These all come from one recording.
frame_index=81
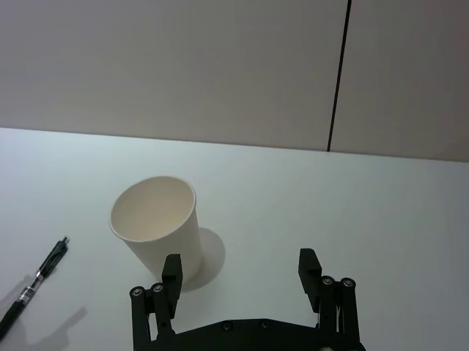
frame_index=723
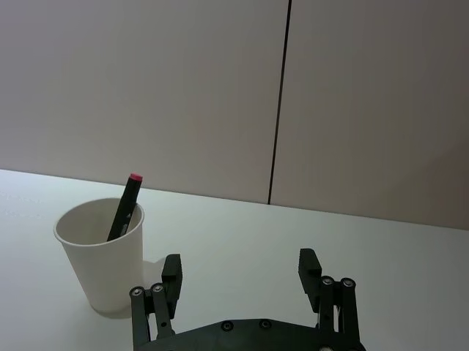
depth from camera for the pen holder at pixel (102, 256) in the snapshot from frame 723 11.3 inches
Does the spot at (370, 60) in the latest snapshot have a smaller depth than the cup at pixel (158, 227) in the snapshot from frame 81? no
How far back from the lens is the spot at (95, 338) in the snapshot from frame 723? 12.4 inches
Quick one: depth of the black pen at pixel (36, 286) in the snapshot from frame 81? 14.4 inches
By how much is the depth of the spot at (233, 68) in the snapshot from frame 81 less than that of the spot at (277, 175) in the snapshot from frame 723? 3.7 inches
